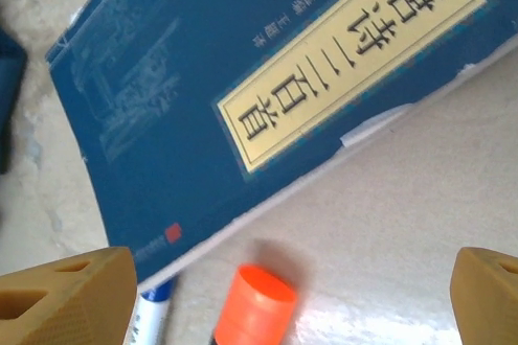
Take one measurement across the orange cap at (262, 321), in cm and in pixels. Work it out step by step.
Actual size ≈ 2.5 cm
Edges: (224, 306), (285, 330)
Size in pixels = √((285 − 224)² + (330 − 306)²) = 66 px
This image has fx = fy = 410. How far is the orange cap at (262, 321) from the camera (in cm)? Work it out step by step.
Distance from the camera = focal length × actual size ÷ size in pixels = 410 × 2.5 ÷ 66 = 15.5 cm
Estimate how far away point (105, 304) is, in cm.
8.2
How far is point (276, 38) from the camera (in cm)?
14.6
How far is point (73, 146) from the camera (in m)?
0.21
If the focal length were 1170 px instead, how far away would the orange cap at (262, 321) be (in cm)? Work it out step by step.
Distance from the camera = focal length × actual size ÷ size in pixels = 1170 × 2.5 ÷ 66 = 44.3 cm
